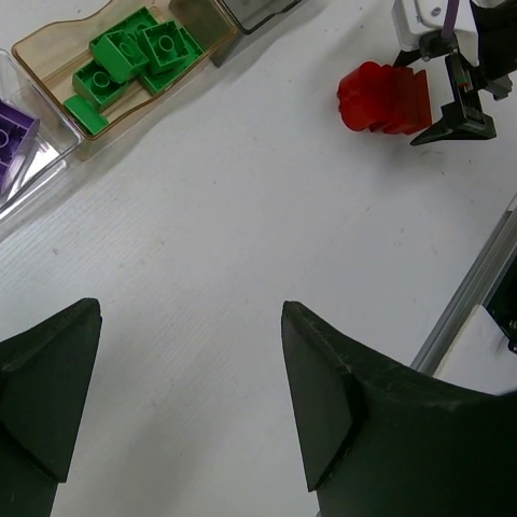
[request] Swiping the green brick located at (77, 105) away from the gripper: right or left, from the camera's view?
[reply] left
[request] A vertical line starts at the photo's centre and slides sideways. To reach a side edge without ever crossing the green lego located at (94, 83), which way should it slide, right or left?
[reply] right
